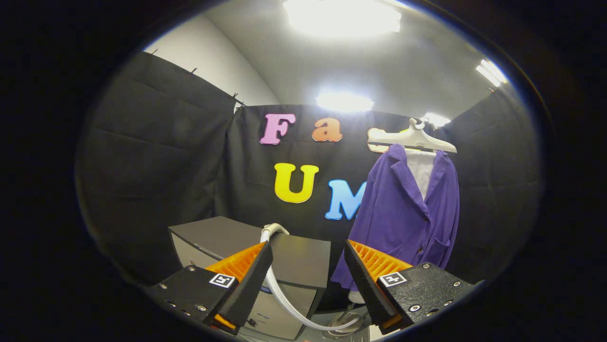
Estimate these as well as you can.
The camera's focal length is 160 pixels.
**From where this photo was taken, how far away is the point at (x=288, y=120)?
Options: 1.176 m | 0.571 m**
1.176 m

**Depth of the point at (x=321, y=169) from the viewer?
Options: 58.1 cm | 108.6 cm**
108.6 cm

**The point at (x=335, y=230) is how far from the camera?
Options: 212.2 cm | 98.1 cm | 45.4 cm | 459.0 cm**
98.1 cm

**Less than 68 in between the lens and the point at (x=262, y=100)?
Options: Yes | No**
No

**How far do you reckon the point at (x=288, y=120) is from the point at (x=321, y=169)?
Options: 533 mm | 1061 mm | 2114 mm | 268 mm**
533 mm

